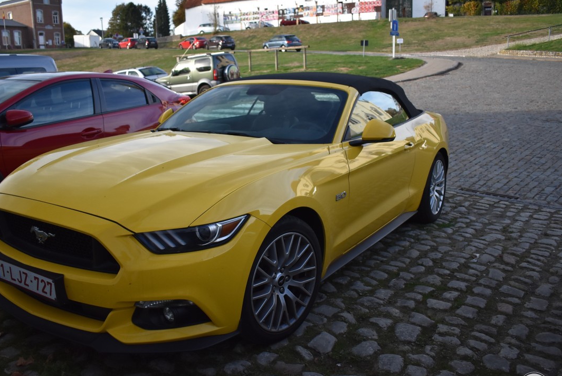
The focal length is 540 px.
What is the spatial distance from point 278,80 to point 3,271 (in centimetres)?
258

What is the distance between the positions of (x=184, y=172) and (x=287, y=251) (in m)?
0.76

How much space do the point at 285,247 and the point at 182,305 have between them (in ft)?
2.45

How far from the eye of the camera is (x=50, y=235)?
2.89m

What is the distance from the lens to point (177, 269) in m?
2.66

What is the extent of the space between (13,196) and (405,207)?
3.25 meters

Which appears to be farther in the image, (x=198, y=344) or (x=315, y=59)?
(x=315, y=59)

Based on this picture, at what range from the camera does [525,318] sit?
368cm

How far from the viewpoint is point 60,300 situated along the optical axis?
2788 mm

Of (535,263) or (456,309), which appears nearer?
(456,309)

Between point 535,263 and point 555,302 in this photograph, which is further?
point 535,263

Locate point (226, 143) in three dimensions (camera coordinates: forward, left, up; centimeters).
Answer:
(381, 38, 31)

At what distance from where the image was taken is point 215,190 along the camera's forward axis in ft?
9.61

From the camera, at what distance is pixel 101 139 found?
4.25m

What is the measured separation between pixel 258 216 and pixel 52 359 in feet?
4.63

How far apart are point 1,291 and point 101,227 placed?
3.25 ft

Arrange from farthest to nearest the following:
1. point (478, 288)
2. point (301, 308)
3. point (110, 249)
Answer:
point (478, 288) → point (301, 308) → point (110, 249)

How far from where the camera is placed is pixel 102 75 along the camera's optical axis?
6.39 m

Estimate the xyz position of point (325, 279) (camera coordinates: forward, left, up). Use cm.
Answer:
(405, -33, -67)

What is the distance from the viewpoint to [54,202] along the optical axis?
2.92 m

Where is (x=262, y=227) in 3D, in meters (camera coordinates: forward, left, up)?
(2.96, 0.10, -0.21)

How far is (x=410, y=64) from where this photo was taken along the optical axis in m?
28.9

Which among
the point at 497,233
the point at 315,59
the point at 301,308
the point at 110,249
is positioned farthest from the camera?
the point at 315,59
